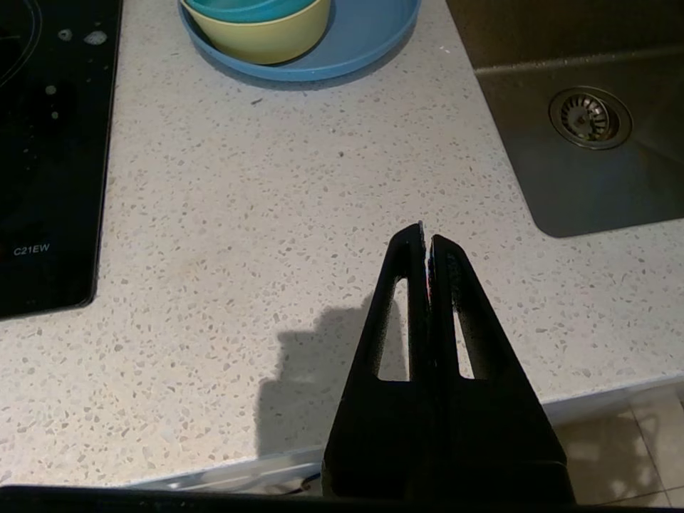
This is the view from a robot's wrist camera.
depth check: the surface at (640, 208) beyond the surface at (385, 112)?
Yes

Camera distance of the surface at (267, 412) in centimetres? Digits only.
26.3

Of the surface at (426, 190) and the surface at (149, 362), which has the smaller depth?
surface at (149, 362)

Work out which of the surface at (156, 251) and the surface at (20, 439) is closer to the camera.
surface at (20, 439)

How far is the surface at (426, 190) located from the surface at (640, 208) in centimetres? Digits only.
41.1

